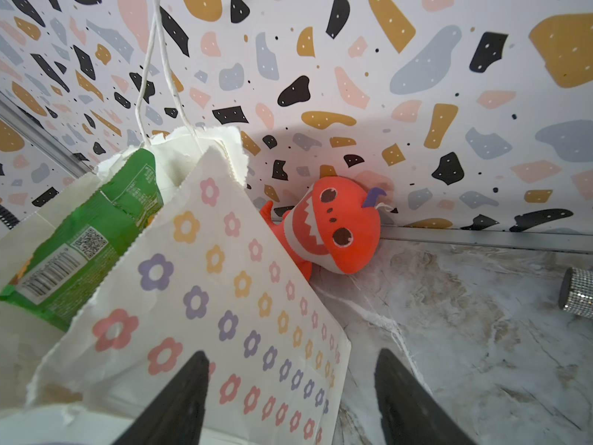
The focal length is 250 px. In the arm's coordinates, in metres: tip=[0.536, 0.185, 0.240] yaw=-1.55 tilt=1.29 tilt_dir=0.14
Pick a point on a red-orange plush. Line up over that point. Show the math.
Red-orange plush: pixel (335, 227)
Spot straight below the gripper: (378, 441)
Offset right in the image: about 0.007 m (as if seen from straight overhead; perspective puts the point's pixel left of the landing spot)
Offset up in the image: about 0.178 m
Image right, in the arm's axes = (cos(yaw), sin(yaw)) = (cos(-1.55), sin(-1.55)) = (0.021, -1.000)
Image up, in the arm's axes = (-sin(yaw), cos(yaw)) = (1.000, 0.021)
Move = offset right * image right + offset up * image up = 0.007 * (0.021, -1.000) + 0.178 * (1.000, 0.021) = (0.178, -0.003) m
New position = tip + move = (0.536, 0.185) + (0.178, -0.003) = (0.714, 0.182) m
Distance to move = sqrt(0.178^2 + (-0.003)^2) = 0.178 m
Lined up to begin with (within 0.02 m)? 0.178 >= 0.02, so no
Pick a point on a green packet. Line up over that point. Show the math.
Green packet: pixel (96, 238)
Spot straight below the gripper: (378, 441)
Offset right in the image: about -0.135 m
Offset up in the image: about 0.085 m
Image right, in the arm's axes = (cos(yaw), sin(yaw)) = (cos(-1.55), sin(-1.55)) = (0.021, -1.000)
Image up, in the arm's axes = (-sin(yaw), cos(yaw)) = (1.000, 0.021)
Move = offset right * image right + offset up * image up = -0.135 * (0.021, -1.000) + 0.085 * (1.000, 0.021) = (0.082, 0.137) m
New position = tip + move = (0.536, 0.185) + (0.082, 0.137) = (0.618, 0.322) m
Distance to move = sqrt(0.082^2 + 0.137^2) = 0.160 m
Lined up to begin with (within 0.02 m)? 0.160 >= 0.02, so no
